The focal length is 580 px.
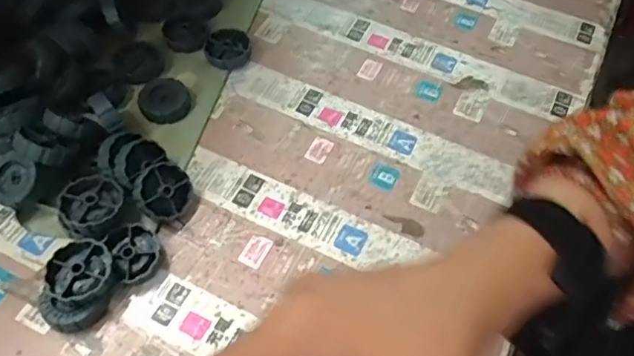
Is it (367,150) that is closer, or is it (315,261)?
(315,261)

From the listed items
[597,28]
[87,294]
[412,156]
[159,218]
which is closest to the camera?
[87,294]

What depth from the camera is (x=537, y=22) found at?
19.85 inches

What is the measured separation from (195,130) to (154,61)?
7.7cm

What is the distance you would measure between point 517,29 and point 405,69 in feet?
0.374

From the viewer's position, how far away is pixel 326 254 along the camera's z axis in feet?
1.320

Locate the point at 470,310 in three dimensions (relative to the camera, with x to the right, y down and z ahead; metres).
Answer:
(0.063, 0.054, 0.235)

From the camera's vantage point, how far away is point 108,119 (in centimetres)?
42.7

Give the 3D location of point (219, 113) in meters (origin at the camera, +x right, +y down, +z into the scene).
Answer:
(-0.077, -0.052, 0.464)

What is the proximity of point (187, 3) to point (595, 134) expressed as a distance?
367 millimetres

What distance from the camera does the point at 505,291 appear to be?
0.793 feet

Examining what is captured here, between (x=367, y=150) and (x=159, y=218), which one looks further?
(x=367, y=150)

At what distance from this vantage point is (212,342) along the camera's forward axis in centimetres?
37.3

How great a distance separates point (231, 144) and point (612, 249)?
28.2cm

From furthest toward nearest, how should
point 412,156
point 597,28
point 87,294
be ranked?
point 597,28, point 412,156, point 87,294

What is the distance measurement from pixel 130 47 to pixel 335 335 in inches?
13.80

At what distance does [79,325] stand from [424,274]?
0.229 metres

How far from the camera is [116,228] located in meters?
0.399

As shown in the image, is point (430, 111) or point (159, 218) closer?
point (159, 218)

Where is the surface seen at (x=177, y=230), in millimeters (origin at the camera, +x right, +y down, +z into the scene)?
(-97, 36, 415)

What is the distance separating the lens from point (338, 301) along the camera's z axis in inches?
9.19

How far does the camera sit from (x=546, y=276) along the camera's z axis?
0.808 feet

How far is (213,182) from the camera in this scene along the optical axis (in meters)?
0.435
